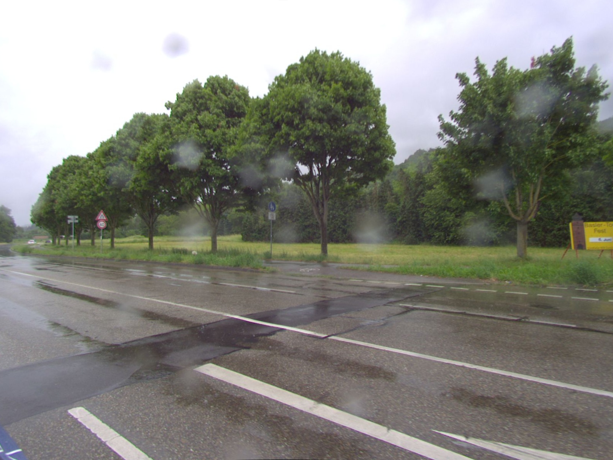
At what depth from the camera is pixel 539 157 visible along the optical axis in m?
16.4

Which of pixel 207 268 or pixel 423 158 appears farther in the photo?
pixel 423 158

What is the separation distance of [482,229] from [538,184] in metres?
23.1

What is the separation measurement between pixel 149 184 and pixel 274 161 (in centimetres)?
1187

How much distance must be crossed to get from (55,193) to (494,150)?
48.5m

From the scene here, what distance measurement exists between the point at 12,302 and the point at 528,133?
1856 cm

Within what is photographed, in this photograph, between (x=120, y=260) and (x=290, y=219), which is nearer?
(x=120, y=260)

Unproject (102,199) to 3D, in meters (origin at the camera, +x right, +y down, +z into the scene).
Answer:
(-20.38, -2.99, 36.98)

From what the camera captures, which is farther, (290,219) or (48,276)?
(290,219)

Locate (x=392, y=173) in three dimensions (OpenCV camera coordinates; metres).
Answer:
(4.58, -2.96, 20.73)

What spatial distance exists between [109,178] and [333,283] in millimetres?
24253

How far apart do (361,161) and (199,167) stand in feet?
32.9

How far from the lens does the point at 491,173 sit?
17.3 m

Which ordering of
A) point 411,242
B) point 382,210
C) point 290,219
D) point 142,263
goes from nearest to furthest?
1. point 142,263
2. point 411,242
3. point 382,210
4. point 290,219

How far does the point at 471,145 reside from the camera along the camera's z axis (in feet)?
59.6

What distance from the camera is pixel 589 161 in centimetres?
1648

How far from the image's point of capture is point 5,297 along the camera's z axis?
9.20 metres

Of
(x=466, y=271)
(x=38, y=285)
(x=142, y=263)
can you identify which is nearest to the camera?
(x=38, y=285)

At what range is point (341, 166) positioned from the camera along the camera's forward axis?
23421mm

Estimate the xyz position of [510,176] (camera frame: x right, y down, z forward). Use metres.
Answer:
(8.93, -2.30, 17.30)

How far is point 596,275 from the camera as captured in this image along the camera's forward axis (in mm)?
11639

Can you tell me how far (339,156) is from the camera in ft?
62.4

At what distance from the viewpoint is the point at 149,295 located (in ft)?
31.6
